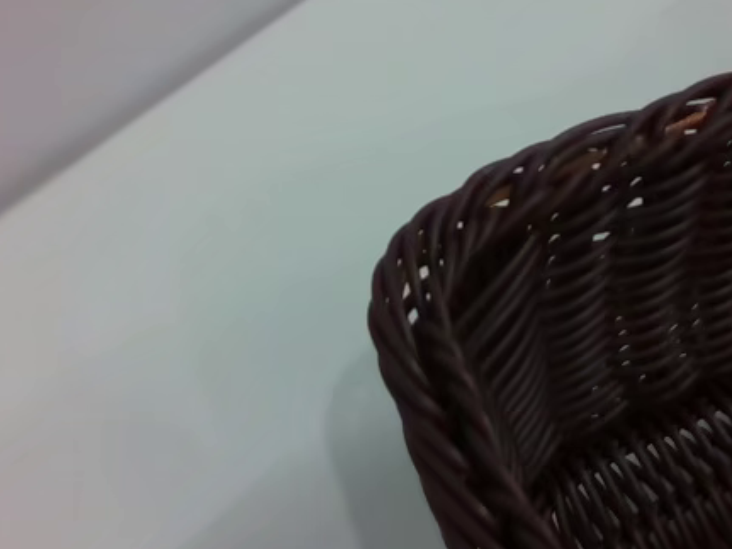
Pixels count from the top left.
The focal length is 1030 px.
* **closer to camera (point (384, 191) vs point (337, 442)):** Point (337, 442).
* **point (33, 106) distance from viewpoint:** 39.9cm.
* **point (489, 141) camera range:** 37.6cm.
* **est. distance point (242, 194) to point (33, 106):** 9.3cm.
